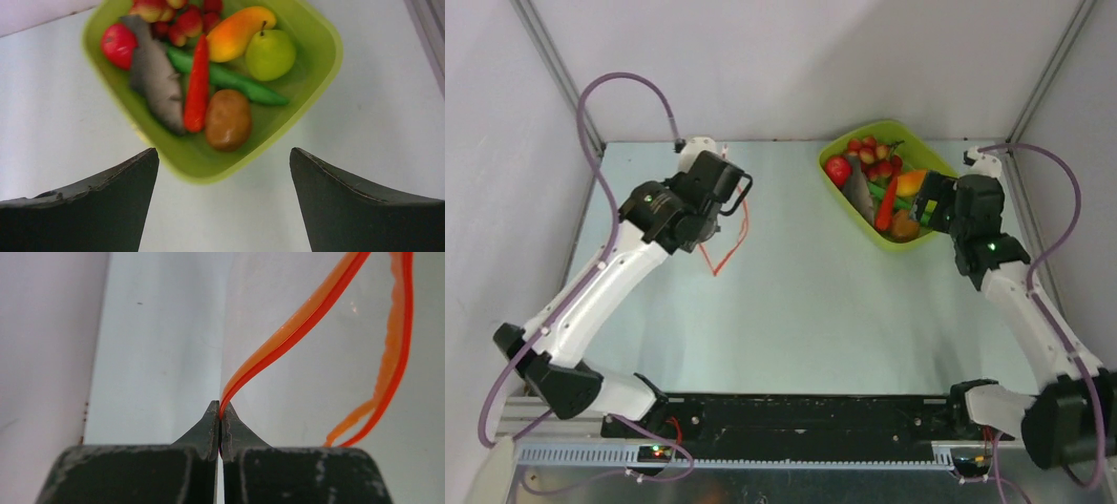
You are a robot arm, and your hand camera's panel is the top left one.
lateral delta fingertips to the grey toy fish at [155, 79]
10.8 cm to the left

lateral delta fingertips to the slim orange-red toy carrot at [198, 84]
3.9 cm to the left

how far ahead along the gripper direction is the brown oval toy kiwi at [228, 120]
about 11.7 cm

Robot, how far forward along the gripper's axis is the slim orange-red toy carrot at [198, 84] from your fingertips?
about 18.2 cm

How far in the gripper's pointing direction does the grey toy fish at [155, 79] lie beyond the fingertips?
about 19.9 cm

